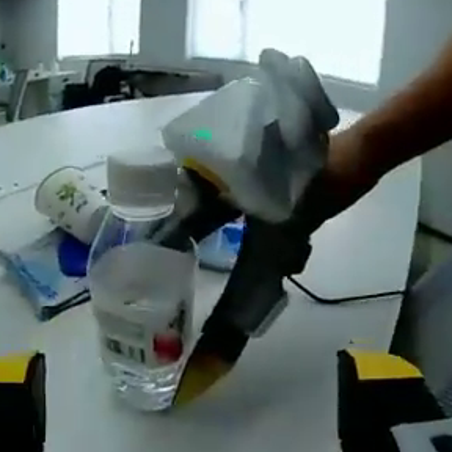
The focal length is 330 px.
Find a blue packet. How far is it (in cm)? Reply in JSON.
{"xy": [40, 277], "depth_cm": 32.7}
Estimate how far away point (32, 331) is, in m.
0.27
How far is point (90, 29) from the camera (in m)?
3.61
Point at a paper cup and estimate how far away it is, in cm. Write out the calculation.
Position in the image: (68, 203)
Opposite edges: (57, 226), (87, 180)
Size in pixels = √((87 - 57)² + (226 - 180)²) = 55 px
Real size ≈ 6.3 cm
Depth = focal length · real size / size in pixels = 330 · 6.3 / 55 = 37.8 cm
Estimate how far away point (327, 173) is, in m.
0.19
